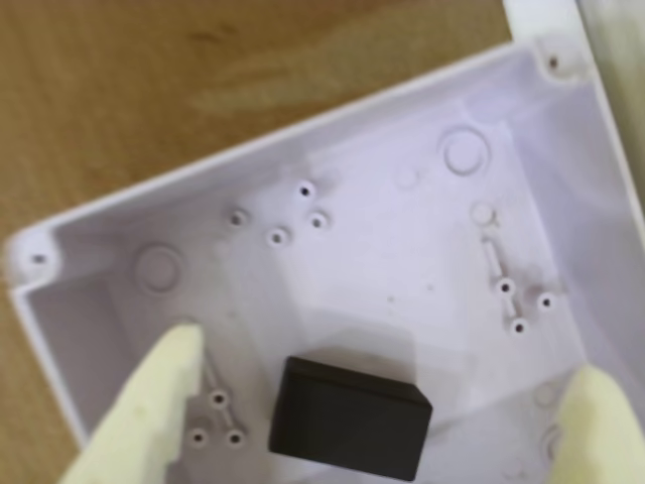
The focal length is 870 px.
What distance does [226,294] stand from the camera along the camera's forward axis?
25.0 centimetres

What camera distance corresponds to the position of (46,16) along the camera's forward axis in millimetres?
246

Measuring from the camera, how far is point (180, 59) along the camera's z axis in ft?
0.812

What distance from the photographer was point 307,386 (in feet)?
0.761
